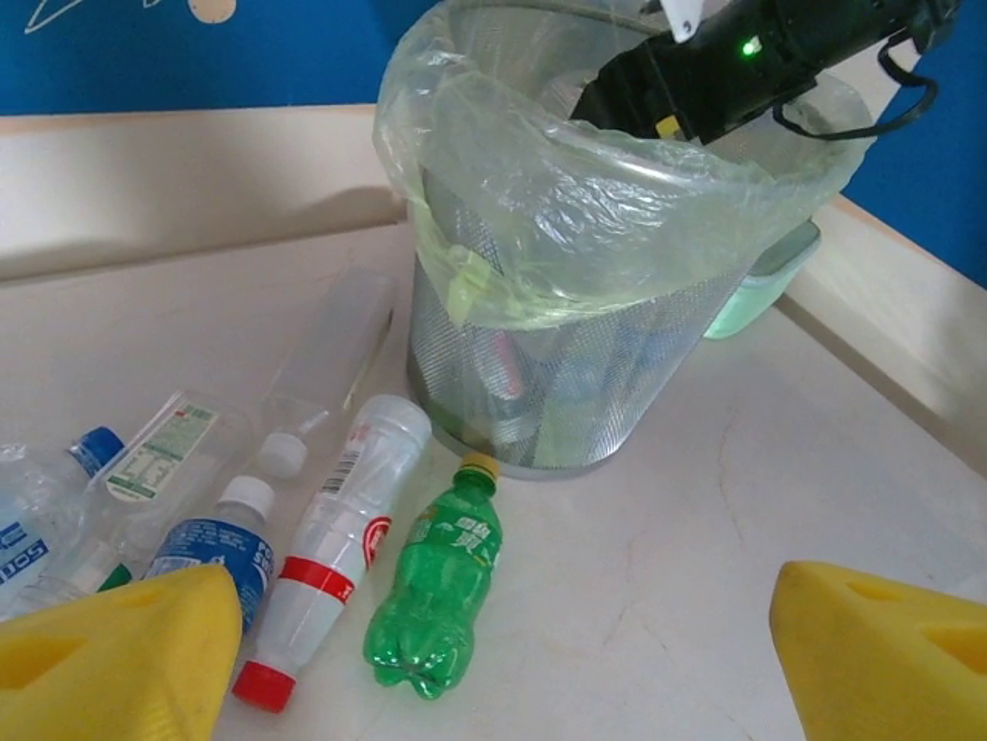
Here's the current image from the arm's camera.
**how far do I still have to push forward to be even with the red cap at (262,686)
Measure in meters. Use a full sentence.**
Ignoring sideways offset, the red cap at (262,686) is ahead of the fingertips along the approach axis by 0.145 meters.

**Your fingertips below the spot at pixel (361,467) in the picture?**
Yes.

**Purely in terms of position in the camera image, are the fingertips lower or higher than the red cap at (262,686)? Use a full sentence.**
In the camera image, the fingertips appear higher than the red cap at (262,686).

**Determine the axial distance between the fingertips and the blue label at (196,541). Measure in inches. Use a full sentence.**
The blue label at (196,541) lies ahead of the gripper tips, along the gripper axis, by 7.4 inches.

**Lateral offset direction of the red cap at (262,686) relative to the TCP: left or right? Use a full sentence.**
With the gripper as reference, the red cap at (262,686) sits to the left.

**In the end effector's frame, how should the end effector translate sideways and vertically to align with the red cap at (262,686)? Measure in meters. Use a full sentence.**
Aligning the claw with the red cap at (262,686) in gripper coordinates takes 0.126 meters to the left and 0.218 meters down.

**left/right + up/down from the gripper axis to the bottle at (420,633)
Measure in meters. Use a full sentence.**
In the gripper's frame, pointing the fingers straight at the bottle at (420,633) calls for a shift of 0.044 meters to the left and 0.205 meters down.

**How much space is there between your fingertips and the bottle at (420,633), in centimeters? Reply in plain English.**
Straight-line range from the fingertips to the bottle at (420,633): 26.9 centimeters.

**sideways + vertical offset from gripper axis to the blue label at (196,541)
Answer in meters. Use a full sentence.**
To center the blue label at (196,541) on the tool axis, the gripper moves 0.167 meters to the left and 0.156 meters down.

